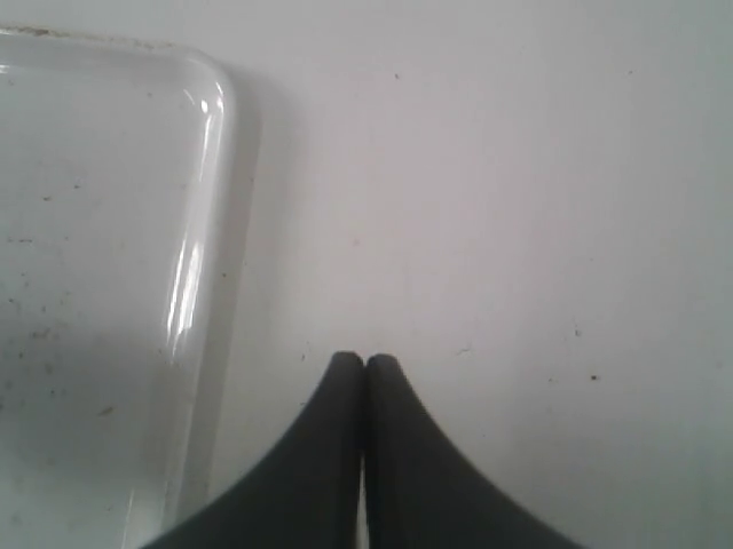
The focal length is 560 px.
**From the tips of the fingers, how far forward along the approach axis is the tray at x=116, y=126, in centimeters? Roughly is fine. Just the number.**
15

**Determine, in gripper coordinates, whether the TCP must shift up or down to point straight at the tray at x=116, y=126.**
up

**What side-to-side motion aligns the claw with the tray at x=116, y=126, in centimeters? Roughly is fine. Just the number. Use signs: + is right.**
-10

